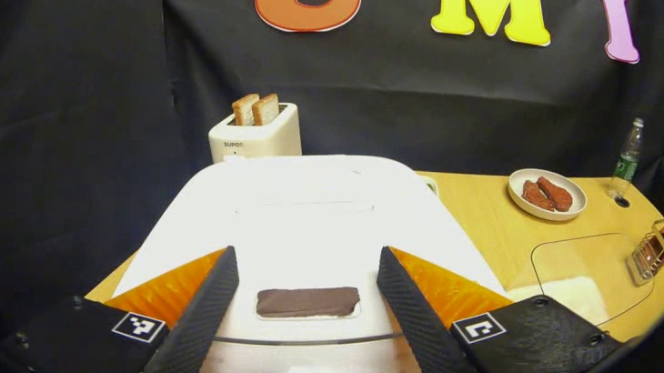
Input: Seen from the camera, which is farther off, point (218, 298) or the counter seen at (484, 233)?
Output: counter seen at (484, 233)
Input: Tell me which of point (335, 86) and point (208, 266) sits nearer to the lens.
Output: point (208, 266)
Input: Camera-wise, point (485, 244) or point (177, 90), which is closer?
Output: point (485, 244)
